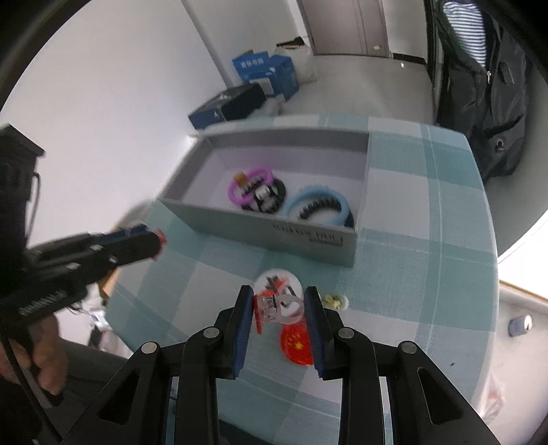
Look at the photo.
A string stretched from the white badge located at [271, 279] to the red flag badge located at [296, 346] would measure 59 mm.
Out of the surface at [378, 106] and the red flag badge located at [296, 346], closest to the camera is the red flag badge located at [296, 346].
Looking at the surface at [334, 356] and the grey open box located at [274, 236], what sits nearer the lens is the surface at [334, 356].
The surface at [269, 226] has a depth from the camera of 143 mm.
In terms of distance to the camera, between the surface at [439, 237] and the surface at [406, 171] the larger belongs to the surface at [406, 171].
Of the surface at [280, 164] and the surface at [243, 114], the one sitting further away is the surface at [243, 114].
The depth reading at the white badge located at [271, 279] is 172 mm.
